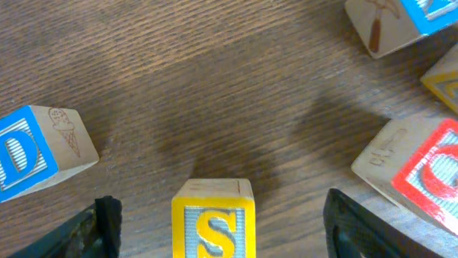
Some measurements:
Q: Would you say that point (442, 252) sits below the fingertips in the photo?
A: yes
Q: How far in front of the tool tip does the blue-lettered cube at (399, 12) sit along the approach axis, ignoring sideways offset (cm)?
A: 2.7 centimetres
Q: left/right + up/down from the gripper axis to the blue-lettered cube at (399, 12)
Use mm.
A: 68 millimetres to the right / 68 millimetres up
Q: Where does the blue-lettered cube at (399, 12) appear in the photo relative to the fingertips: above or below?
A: above
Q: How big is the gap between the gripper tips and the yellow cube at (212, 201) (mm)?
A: 5 millimetres
